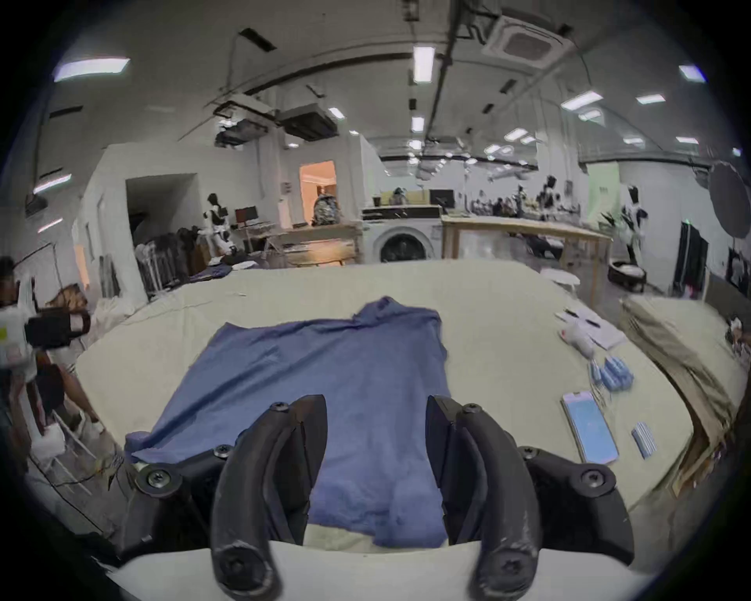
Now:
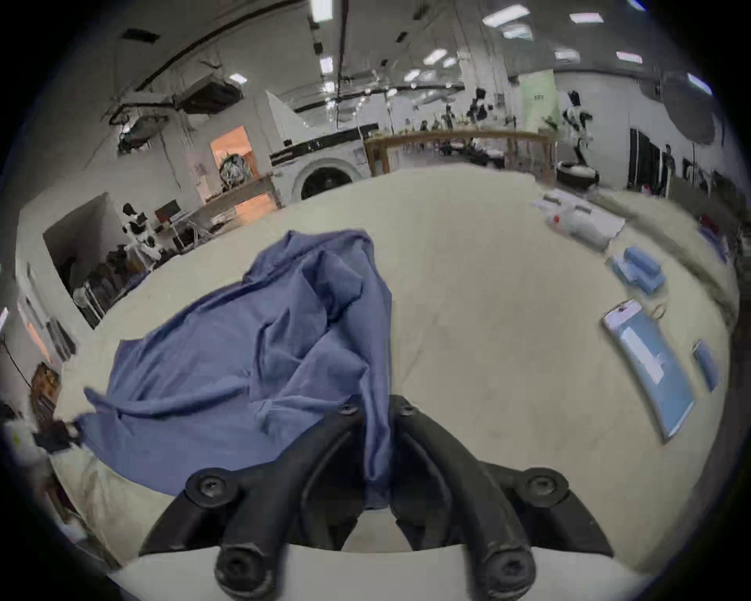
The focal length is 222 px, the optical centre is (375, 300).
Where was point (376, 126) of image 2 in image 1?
[451, 193]
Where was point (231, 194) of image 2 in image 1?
[319, 230]
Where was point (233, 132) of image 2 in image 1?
[323, 164]
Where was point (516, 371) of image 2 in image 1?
[500, 410]
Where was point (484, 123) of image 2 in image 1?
[550, 211]
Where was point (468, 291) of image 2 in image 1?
[489, 367]
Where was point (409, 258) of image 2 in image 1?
[461, 339]
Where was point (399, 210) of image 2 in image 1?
[461, 300]
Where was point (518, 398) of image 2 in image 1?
[497, 421]
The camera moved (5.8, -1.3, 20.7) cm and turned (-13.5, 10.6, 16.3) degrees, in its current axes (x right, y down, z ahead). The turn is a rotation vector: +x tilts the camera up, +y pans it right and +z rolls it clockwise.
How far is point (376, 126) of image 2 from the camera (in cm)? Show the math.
Match in image 1: (451, 193)
Lens distortion: too large to triangulate
Depth ~ 613.2 cm
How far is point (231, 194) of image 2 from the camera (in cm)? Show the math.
Match in image 1: (319, 230)
Lens distortion: too large to triangulate
Depth ~ 121.5 cm
